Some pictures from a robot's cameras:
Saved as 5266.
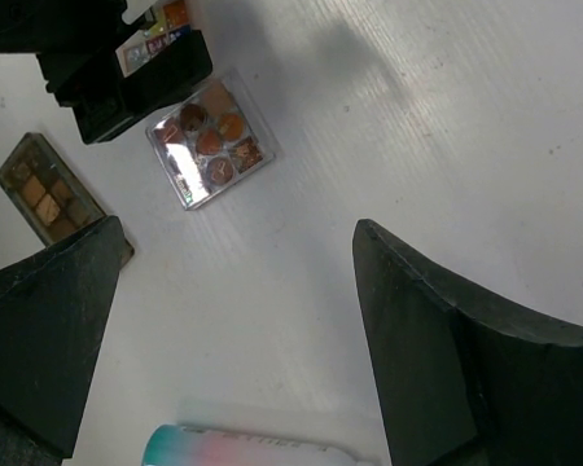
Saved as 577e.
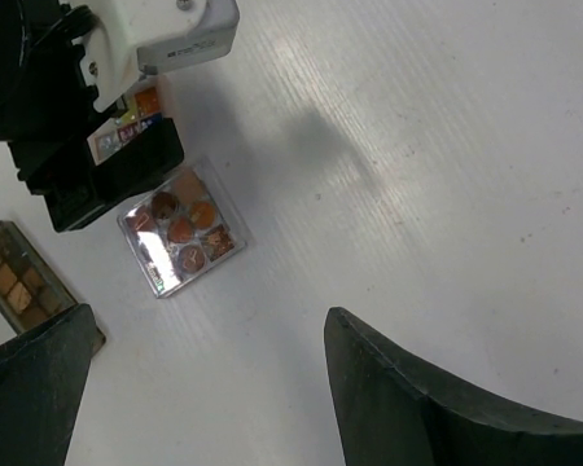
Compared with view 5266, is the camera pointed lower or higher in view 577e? Higher
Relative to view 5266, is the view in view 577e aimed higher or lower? Higher
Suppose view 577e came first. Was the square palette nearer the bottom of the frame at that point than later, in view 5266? Yes
